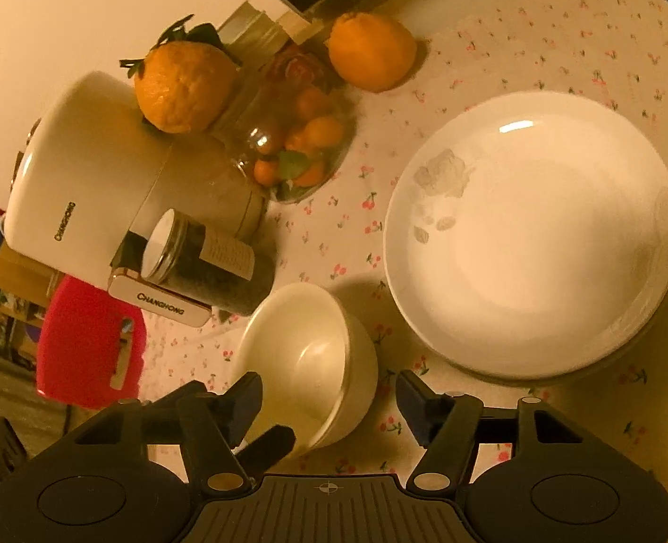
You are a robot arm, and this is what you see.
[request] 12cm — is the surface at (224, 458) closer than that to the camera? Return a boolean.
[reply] True
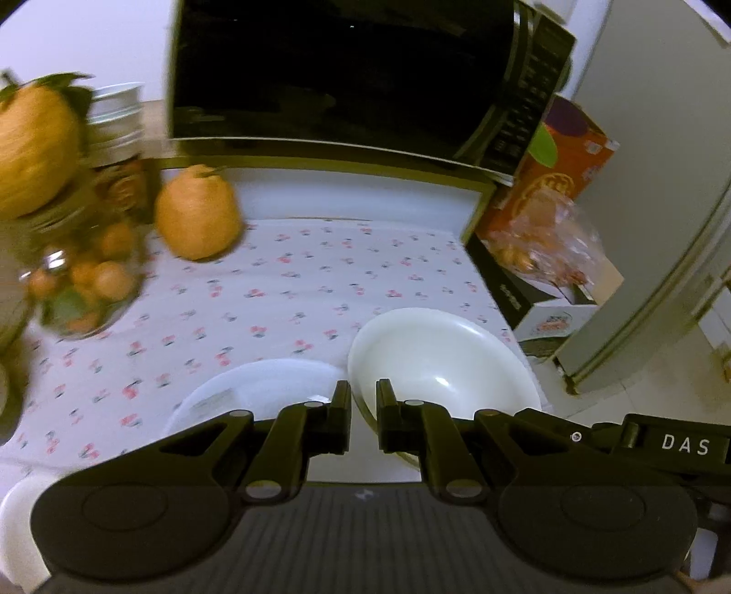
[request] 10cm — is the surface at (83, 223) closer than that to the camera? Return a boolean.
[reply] False
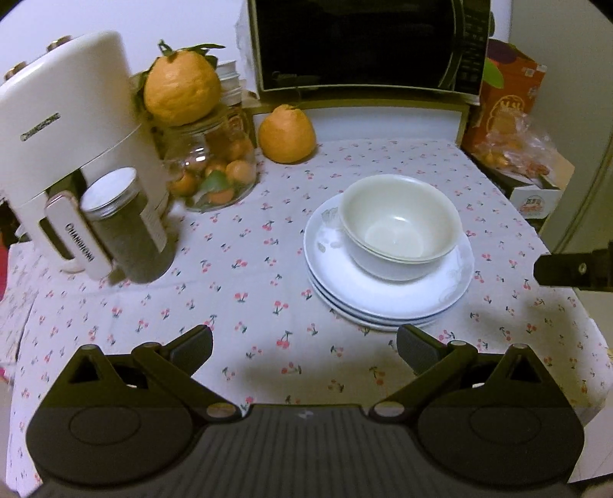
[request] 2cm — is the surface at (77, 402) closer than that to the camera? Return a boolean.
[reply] False
